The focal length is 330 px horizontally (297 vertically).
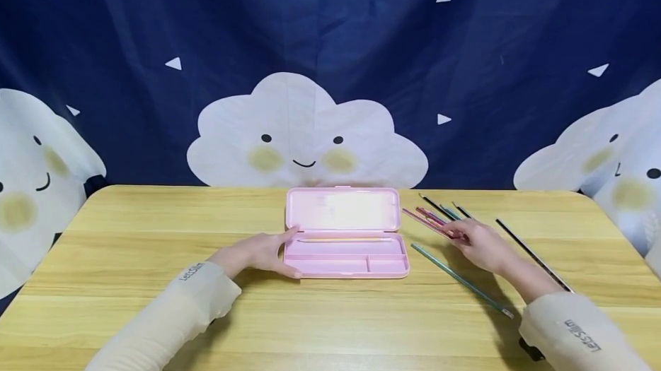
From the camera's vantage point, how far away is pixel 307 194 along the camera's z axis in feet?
1.95

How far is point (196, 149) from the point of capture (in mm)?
612

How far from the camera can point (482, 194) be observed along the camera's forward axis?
2.212 ft

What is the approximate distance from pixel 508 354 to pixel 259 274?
37.1 centimetres

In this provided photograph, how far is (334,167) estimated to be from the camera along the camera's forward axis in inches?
25.27

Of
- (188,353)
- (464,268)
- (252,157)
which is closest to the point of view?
(188,353)

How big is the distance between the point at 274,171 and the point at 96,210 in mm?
345

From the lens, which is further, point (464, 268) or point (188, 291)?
point (464, 268)

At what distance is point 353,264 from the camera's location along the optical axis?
529 millimetres

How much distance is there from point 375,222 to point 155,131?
0.43 m

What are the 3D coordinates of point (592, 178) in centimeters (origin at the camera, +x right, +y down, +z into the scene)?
(52.5, -1.5, 69.4)

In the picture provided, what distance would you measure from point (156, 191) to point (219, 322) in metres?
0.35

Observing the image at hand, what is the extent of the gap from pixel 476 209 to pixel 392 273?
0.24 meters

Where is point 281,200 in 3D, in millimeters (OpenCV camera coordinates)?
(-97, 34, 652)

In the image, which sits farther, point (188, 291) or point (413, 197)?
point (413, 197)

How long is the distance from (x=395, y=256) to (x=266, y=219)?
0.799ft

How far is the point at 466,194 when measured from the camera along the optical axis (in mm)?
676

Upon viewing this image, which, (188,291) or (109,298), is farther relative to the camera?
(109,298)

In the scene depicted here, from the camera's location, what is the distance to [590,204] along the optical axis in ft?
2.14

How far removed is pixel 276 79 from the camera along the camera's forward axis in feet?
1.68

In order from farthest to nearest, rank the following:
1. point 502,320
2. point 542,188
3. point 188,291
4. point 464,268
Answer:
1. point 542,188
2. point 464,268
3. point 502,320
4. point 188,291

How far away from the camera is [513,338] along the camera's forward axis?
0.45 metres

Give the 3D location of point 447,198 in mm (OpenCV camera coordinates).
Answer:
(229, 29, 666)
